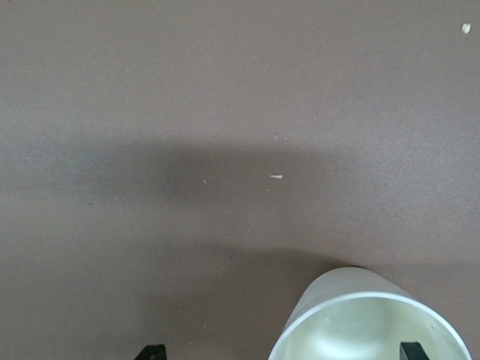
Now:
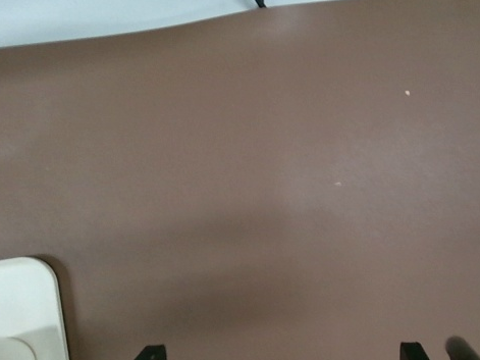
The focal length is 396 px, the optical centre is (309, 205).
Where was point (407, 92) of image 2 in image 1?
[465, 26]
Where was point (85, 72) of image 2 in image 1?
out of view
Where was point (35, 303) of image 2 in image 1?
out of view
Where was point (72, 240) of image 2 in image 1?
out of view
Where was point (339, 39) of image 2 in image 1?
out of view
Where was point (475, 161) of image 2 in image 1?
out of view
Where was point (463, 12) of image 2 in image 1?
out of view
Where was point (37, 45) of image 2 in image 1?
out of view
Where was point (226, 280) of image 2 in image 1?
[19, 306]
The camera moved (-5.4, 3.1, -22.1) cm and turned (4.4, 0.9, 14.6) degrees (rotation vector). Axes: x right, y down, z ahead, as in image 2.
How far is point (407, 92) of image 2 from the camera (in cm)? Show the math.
Same point in image 1: (465, 26)
Lens distortion: small
Corrected for the turn = (465, 26) rotated by (-4.4, -0.9, -14.6) degrees = (408, 31)
Disparity in y = 31 - 92 = -61 px
Pixels from centre = 31 - 205 = -174 px
Depth = (focal length · move down - pixels from centre · move ahead) / disparity = (396 · 3.1 - (-174) · (-22.1)) / (-61) = (1227.6 - 3845.4) / (-61) = -2617.8 / (-61) = 42.9 cm
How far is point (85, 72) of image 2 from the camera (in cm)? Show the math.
Same point in image 1: out of view, so can't triangulate
Estimated depth ≈ 43.0 cm
